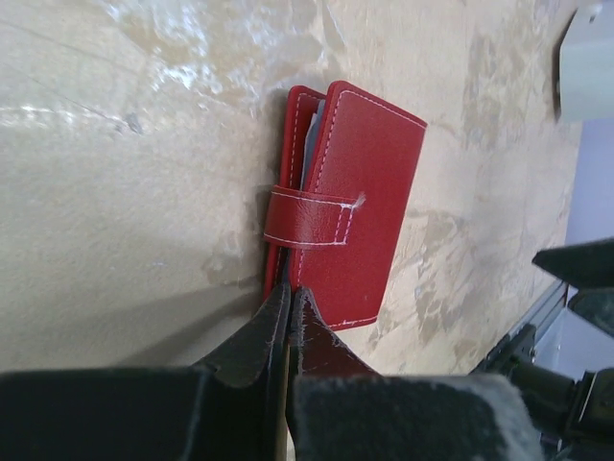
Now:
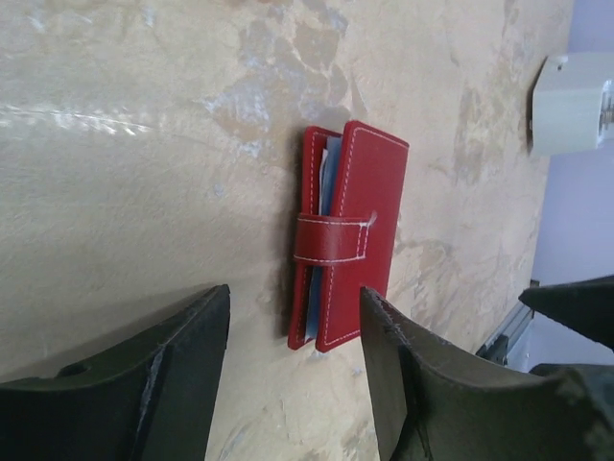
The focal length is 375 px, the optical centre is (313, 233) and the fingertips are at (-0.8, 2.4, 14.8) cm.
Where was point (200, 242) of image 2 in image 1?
[112, 189]
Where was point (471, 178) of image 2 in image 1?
[486, 142]
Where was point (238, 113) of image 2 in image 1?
[158, 27]
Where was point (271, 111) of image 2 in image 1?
[208, 30]
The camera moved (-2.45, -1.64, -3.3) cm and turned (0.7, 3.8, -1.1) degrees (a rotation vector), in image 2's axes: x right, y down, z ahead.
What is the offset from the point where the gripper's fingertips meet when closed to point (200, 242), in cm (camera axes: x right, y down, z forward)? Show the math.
Match in image 1: (112, 189)
Lens distortion: small
Without the rotation = (112, 189) rotated by (-0.7, -3.8, 1.1) degrees = (80, 188)
Disparity in x = 80 - 200 = -120 px
Pixels from centre = 80 - 313 = -233 px
Depth = (focal length · move right - pixels from centre · move ahead) / disparity = (375 · (-2.45) - (-233) · (-3.3)) / (-120) = (-918.75 - 768.9) / (-120) = -1687.65 / (-120) = 14.1 cm
Right of the camera = (x - centre x) · depth / focal length = (200 - 313) · 14.1 / 375 = -4.2 cm
Down from the camera = (y - centre y) · depth / focal length = (242 - 233) · 14.1 / 375 = 0.3 cm
Offset = (right, down, depth) - fingertips = (-4.2, 0.3, 14.1) - (-0.8, 2.4, 14.8) = (-3.4, -2.1, -0.7) cm
Would the fingertips close on that exact spot? no
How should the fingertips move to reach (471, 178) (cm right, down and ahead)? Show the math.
Match in image 1: (486, 142)
Lens distortion: small
Without the rotation = (486, 142) rotated by (-0.7, -3.8, 1.1) degrees = (458, 152)
Disparity in y = 152 - 178 = -26 px
Pixels from centre = 152 - 233 = -81 px
Depth = (focal length · move down - pixels from centre · move ahead) / disparity = (375 · (-1.64) - (-81) · (-3.3)) / (-26) = (-615 - 267.3) / (-26) = -882.3 / (-26) = 33.9 cm
Right of the camera = (x - centre x) · depth / focal length = (471 - 313) · 33.9 / 375 = 14.3 cm
Down from the camera = (y - centre y) · depth / focal length = (178 - 233) · 33.9 / 375 = -5.0 cm
Offset = (right, down, depth) - fingertips = (14.3, -5.0, 33.9) - (-0.8, 2.4, 14.8) = (15.1, -7.4, 19.1) cm
Would the fingertips close on that exact spot? no
